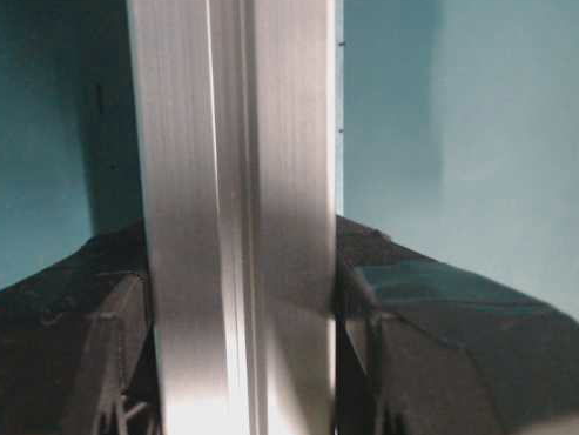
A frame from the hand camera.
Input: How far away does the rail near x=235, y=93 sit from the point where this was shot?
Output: approximately 11.3 cm
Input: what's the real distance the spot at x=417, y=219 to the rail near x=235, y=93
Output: approximately 7.4 cm
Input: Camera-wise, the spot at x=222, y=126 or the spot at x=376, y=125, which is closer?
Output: the spot at x=222, y=126
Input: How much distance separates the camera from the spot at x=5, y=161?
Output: approximately 16.3 cm
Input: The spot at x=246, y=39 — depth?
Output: approximately 11.0 cm
